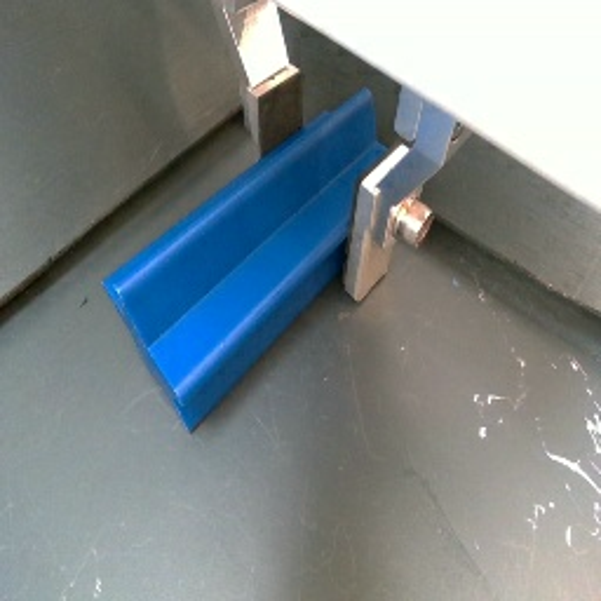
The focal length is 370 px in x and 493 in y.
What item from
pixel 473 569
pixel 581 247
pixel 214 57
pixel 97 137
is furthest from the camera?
pixel 214 57

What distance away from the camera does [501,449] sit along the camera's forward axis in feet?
0.362

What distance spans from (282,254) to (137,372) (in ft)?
0.198

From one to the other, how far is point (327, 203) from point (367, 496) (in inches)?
3.44

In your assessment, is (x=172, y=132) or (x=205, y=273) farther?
(x=172, y=132)

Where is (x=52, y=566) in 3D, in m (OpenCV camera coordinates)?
(-0.065, 0.053, 0.098)

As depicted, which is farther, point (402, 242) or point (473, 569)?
point (402, 242)

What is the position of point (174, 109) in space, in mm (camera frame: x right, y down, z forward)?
(-55, -68, 170)

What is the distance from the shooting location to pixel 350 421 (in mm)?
116

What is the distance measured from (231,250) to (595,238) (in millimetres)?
123

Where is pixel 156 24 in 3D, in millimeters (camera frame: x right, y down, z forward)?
(-62, -95, 165)

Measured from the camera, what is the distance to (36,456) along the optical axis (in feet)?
0.369

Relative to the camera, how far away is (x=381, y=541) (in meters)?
0.099

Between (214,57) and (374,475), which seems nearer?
(374,475)

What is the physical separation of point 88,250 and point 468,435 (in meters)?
0.156

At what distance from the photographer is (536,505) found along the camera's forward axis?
4.03 inches

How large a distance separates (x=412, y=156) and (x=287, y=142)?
5.2 cm

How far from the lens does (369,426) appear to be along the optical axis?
0.378ft

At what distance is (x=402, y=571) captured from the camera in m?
0.096

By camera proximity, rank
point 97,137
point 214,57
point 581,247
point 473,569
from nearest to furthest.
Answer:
point 473,569, point 581,247, point 97,137, point 214,57

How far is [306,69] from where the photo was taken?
176 mm

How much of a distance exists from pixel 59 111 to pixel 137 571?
5.11 inches

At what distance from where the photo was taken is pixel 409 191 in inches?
4.87
